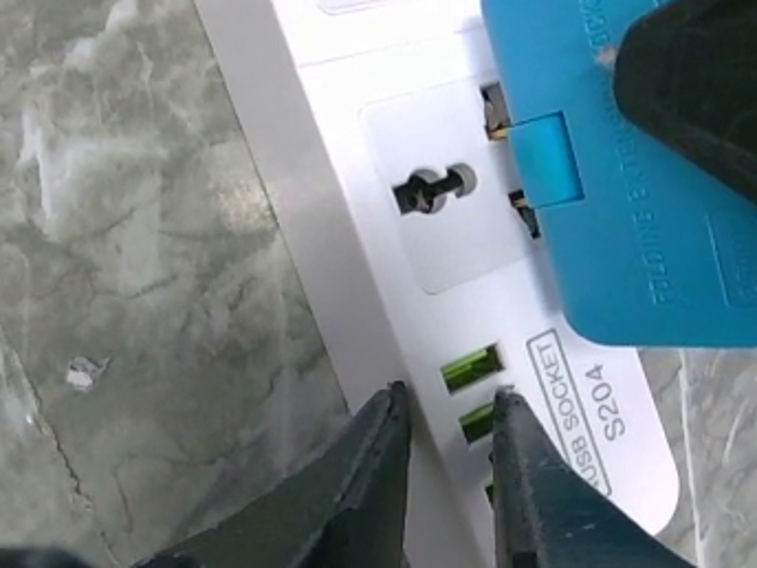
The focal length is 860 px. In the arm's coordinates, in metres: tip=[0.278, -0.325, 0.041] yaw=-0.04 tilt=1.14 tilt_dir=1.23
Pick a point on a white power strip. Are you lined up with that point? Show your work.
White power strip: at (348, 42)
Where the gripper would land if it went straight down: (451, 409)
Gap right in the picture ≈ -0.024 m
Gap up in the picture ≈ 0.059 m
Picture right, in the arm's axes = (cos(yaw), sin(yaw)) = (cos(-0.04), sin(-0.04)) = (0.999, -0.040)
Picture up, in the arm's axes = (-sin(yaw), cos(yaw)) = (0.040, 0.999)
Move = gap right · picture right + gap up · picture up = -0.024 · (0.999, -0.040) + 0.059 · (0.040, 0.999) = (-0.022, 0.060) m
Goal = tip + move = (0.278, -0.325) + (-0.022, 0.060) = (0.256, -0.265) m
Distance to move = √((-0.022)² + 0.060²) = 0.064 m
Lined up (within 0.02 m)? 0.064 ≥ 0.02, so no
